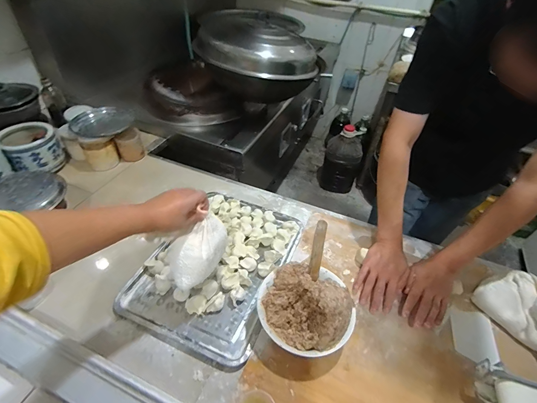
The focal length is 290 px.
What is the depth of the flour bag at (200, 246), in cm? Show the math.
Endpoints: (171, 277), (227, 232)
Real span ≈ 14.3 cm
Span in pixels = √((227 − 171)² + (277 − 232)²) = 72 px
Distance from the camera = focal length × real span / span in pixels = 290 × 14.3 / 72 = 57.6 cm
